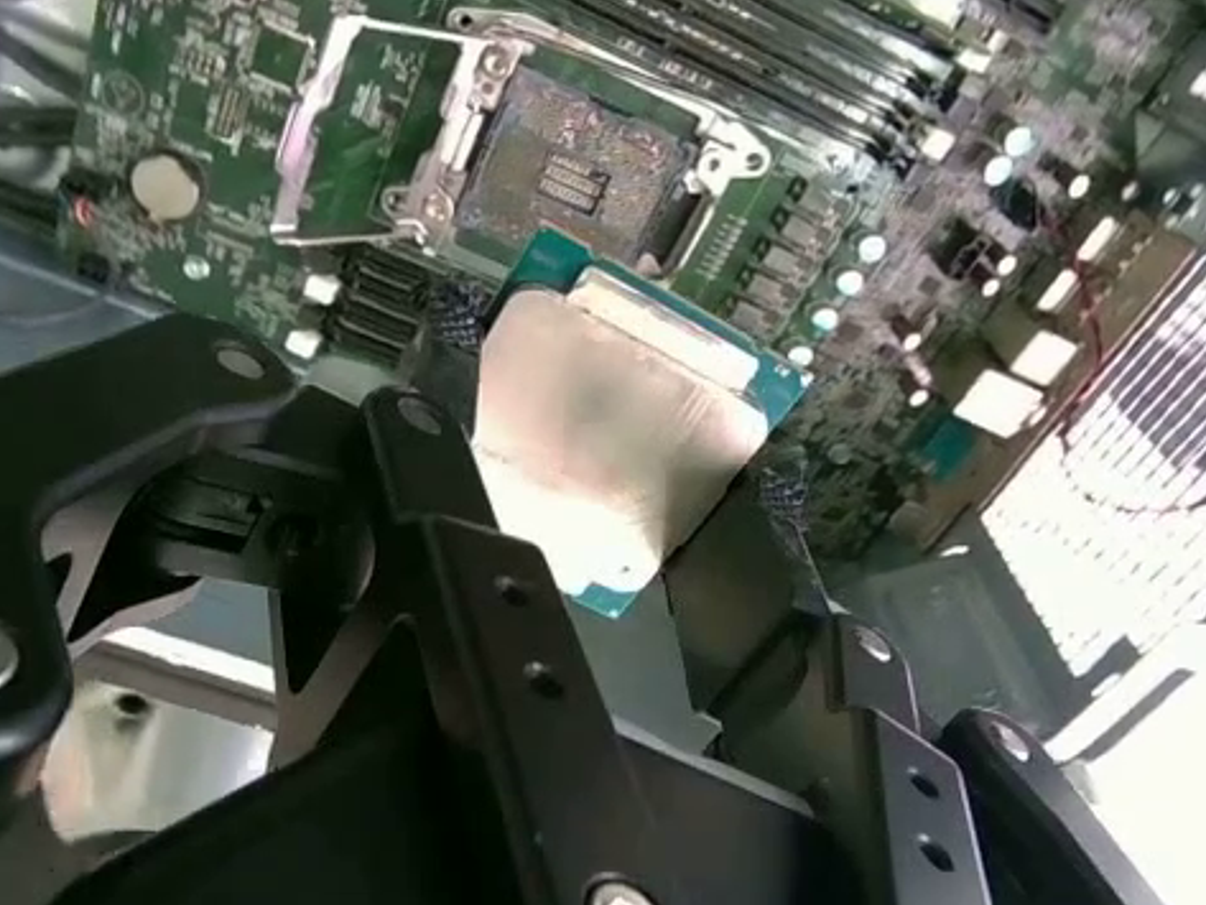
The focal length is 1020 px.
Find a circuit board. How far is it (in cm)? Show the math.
Location: (837, 115)
Edge pixels: (62, 225), (1092, 225)
Apparent size = 1092 - 62 = 1030 px
Physical size ≈ 31.8 cm
Distance from the camera = focal length × physical size / apparent size = 1020 × 31.8 / 1030 = 31.5 cm
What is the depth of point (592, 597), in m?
0.163
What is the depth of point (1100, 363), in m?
0.301
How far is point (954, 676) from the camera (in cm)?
28.8
